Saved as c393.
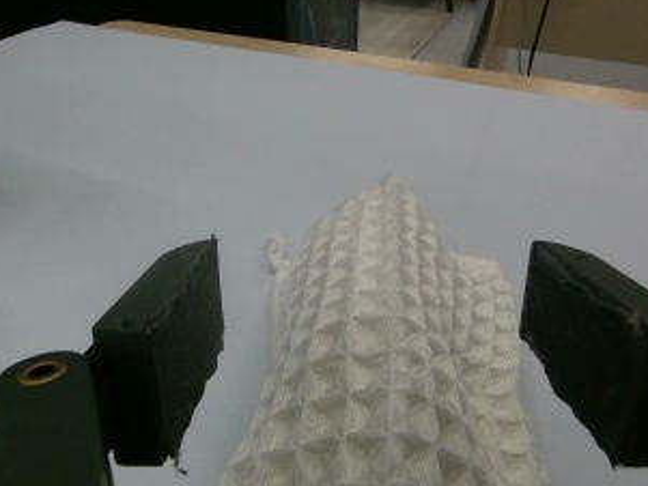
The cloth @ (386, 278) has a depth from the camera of 13.9 centimetres.
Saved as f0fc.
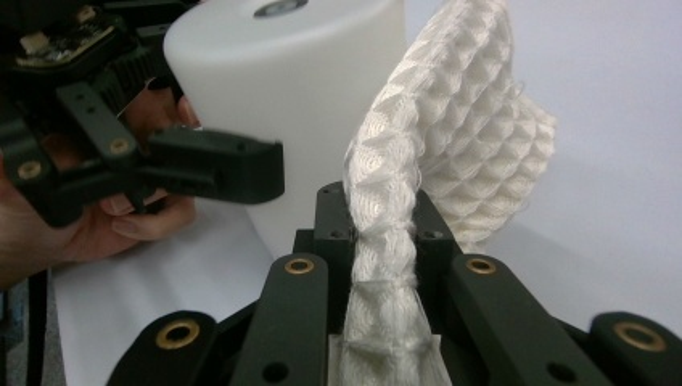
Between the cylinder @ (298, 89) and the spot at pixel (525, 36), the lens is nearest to the cylinder @ (298, 89).
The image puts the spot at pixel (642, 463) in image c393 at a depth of 6.9 centimetres.
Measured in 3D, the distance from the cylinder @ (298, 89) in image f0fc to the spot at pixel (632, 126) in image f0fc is 20.4 centimetres.
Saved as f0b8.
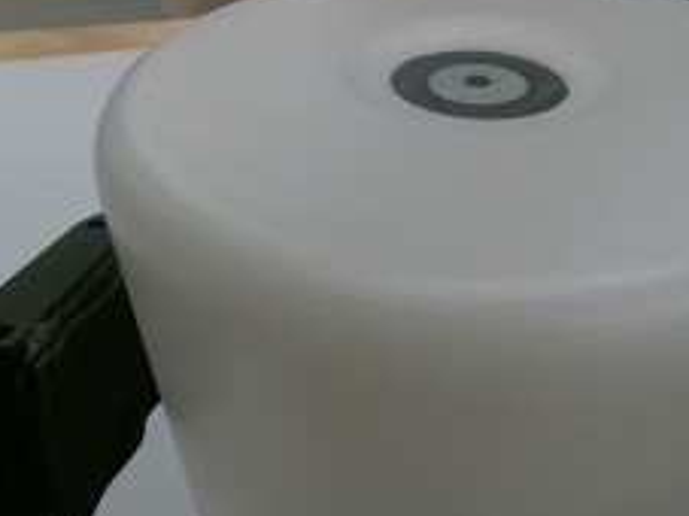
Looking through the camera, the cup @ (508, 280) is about 4.6 centimetres away.
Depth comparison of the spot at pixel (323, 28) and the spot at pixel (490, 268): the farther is the spot at pixel (323, 28).
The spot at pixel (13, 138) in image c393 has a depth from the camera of 34.4 centimetres.
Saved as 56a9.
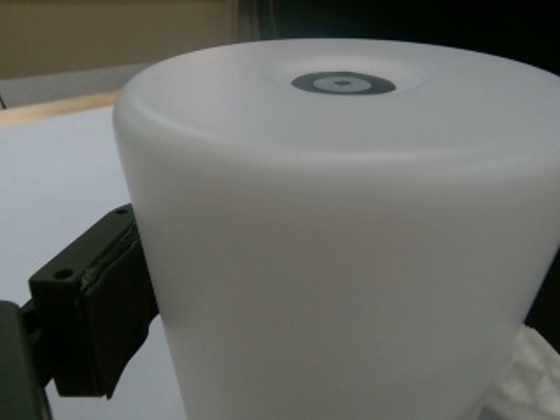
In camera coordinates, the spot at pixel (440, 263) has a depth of 4.8 centimetres.
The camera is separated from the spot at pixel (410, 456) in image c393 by 10.1 centimetres.
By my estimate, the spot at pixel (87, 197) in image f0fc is 13.7 centimetres from the camera.
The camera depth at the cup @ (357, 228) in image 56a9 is 4.5 centimetres.
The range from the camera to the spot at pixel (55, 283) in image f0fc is 24.0 centimetres.
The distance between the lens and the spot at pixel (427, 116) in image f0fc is 9.5 centimetres.
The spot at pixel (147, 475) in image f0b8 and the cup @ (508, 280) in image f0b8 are 17.1 centimetres apart.
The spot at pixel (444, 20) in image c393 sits 274.9 centimetres from the camera.
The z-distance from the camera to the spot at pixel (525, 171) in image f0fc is 13.9 centimetres.
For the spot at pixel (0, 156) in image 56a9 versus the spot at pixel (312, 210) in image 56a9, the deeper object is the spot at pixel (0, 156) in image 56a9.
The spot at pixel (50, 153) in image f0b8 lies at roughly 31.2 centimetres from the camera.
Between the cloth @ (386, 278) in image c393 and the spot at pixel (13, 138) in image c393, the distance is 33.0 centimetres.
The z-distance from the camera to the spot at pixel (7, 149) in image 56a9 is 30.2 centimetres.
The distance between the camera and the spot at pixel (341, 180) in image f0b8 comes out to 5.4 centimetres.
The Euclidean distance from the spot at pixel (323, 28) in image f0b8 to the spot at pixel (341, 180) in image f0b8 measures 2.8 centimetres.
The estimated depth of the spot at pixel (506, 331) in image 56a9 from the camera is 6.4 centimetres.
